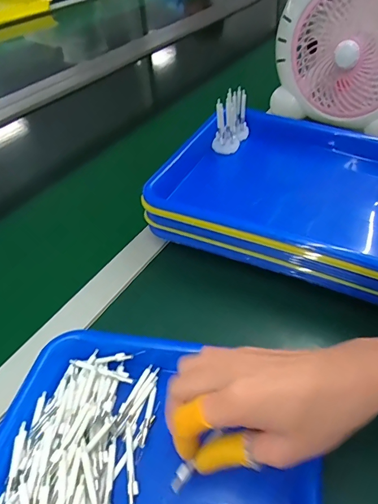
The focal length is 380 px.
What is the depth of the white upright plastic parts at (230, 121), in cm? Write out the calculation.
Endpoints: (239, 86), (231, 154)
Actual size: about 9.2 cm
Size in the image = sqrt((239 - 231)^2 + (154 - 86)^2) = 68 px
Distance from the camera = focal length * actual size / size in the image = 380 * 9.2 / 68 = 51.4 cm
